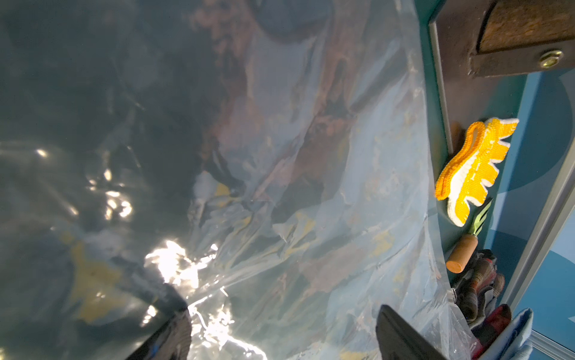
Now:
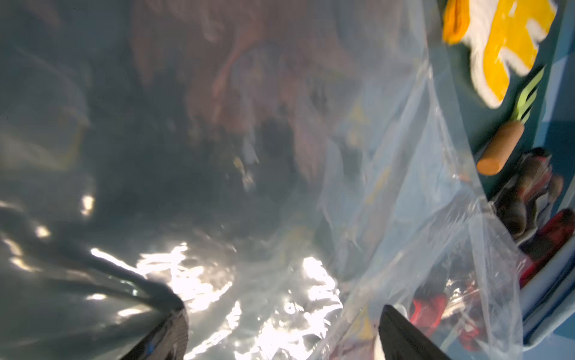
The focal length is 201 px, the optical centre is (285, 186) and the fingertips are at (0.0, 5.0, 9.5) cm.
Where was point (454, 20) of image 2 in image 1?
[441, 189]
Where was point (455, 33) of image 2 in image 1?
[442, 195]
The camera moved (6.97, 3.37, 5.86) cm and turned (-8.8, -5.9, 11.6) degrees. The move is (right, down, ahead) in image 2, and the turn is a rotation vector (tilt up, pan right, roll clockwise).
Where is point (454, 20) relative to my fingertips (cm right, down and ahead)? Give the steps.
Same point in image 1: (441, 189)
Lens distortion: small, but non-square pixels can throw off triangulation
Estimated depth ≈ 12.0 cm
Right of the camera ≈ 10.1 cm
Down from the camera ≈ -9.3 cm
From the fingertips = (right, down, depth) - fingertips = (10.1, -9.3, 12.0) - (0.0, 5.0, 9.5) = (10.1, -14.3, 2.5) cm
Between the fingers? no
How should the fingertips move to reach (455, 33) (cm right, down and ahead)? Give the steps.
Same point in image 1: (442, 195)
Lens distortion: small, but non-square pixels can throw off triangulation
Estimated depth ≈ 12.3 cm
Right of the camera ≈ 10.5 cm
Down from the camera ≈ -8.8 cm
From the fingertips = (right, down, depth) - fingertips = (10.5, -8.8, 12.3) - (0.0, 5.0, 9.5) = (10.5, -13.8, 2.8) cm
Between the fingers? no
